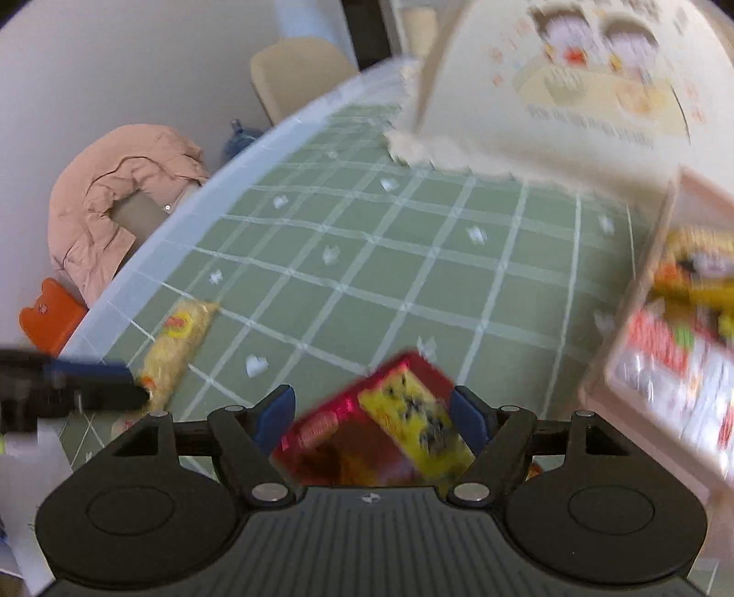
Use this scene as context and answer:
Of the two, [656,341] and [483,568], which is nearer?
[483,568]

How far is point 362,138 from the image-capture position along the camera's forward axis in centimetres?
37.7

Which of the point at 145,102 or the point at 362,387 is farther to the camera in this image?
the point at 145,102

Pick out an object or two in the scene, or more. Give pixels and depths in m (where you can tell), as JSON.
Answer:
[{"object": "green checked tablecloth", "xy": [413, 257], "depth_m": 0.236}, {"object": "cardboard box", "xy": [642, 322], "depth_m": 0.133}, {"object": "orange stool", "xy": [50, 312]}, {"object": "large cream food cover", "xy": [573, 92], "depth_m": 0.213}, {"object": "pink jacket", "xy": [119, 193], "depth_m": 0.708}]

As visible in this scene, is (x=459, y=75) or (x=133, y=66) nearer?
(x=459, y=75)

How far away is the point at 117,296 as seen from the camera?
0.993 ft

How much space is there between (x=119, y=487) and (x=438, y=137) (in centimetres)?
35.9

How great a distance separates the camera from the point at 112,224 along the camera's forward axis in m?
0.72

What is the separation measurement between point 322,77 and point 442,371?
106.6cm

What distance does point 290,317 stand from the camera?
22.7cm

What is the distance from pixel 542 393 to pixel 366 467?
9.6 cm

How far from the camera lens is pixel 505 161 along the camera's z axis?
10.95 inches

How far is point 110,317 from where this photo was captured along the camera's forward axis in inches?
11.21

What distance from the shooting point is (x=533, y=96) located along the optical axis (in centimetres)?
23.8

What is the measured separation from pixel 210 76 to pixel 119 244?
138.8 cm

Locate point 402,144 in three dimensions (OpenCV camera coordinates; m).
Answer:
(0.033, -0.175, 0.330)

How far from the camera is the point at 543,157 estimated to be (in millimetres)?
254

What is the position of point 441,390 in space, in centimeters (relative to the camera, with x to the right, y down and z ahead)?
(3.5, 4.0, 16.5)
